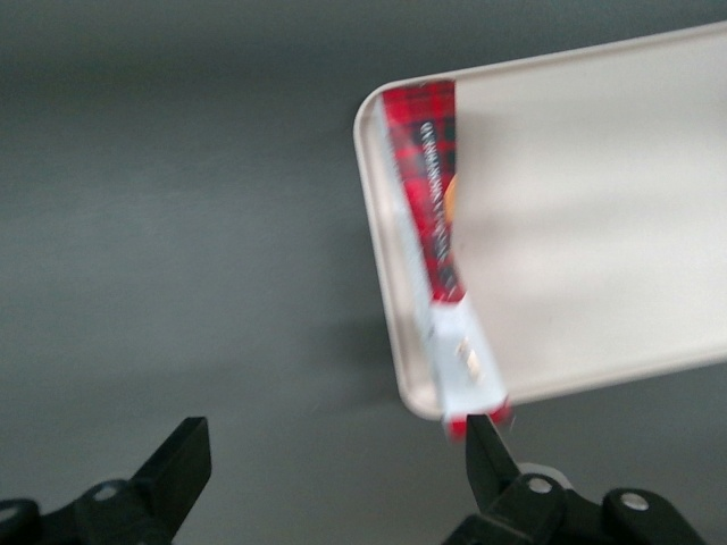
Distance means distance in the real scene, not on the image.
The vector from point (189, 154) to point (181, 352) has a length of 0.156 m.
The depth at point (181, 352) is 0.356 m.
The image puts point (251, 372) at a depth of 0.363 m.
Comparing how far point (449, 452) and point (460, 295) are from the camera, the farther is point (449, 452).
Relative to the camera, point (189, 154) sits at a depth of 0.326 m.
